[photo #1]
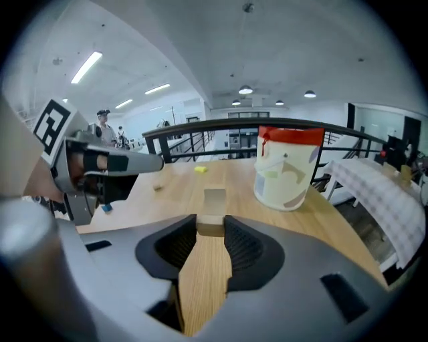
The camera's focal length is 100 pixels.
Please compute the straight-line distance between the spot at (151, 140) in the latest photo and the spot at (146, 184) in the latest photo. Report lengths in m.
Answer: The distance of the spot at (151, 140) in the latest photo from the spot at (146, 184) in the latest photo is about 0.501 m.
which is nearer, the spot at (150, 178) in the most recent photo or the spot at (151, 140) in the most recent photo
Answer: Measured from the camera, the closer of the spot at (150, 178) in the most recent photo and the spot at (151, 140) in the most recent photo is the spot at (150, 178) in the most recent photo.
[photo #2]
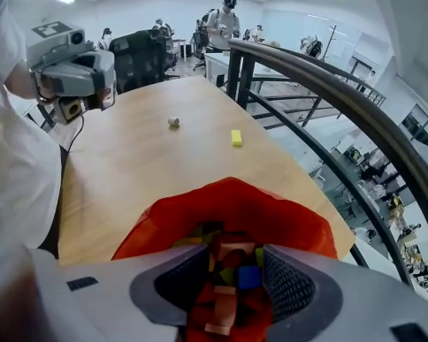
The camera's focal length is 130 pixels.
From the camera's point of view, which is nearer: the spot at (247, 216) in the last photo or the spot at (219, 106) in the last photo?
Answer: Of the spot at (247, 216) in the last photo and the spot at (219, 106) in the last photo, the shallower in depth is the spot at (247, 216) in the last photo.
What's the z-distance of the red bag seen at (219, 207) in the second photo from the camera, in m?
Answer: Seen from the camera, the red bag seen at (219, 207) in the second photo lies at a depth of 0.113 m.
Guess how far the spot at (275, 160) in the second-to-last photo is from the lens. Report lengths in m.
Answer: The camera sees the spot at (275, 160) in the second-to-last photo at a depth of 0.220 m.
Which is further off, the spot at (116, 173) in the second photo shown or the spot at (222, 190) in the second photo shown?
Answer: Depth comparison of the spot at (116, 173) in the second photo shown and the spot at (222, 190) in the second photo shown: the farther is the spot at (116, 173) in the second photo shown.
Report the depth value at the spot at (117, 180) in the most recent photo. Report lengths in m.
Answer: The spot at (117, 180) in the most recent photo has a depth from the camera of 0.367 m.
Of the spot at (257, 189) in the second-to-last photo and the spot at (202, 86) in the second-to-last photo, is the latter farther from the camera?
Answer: Yes.
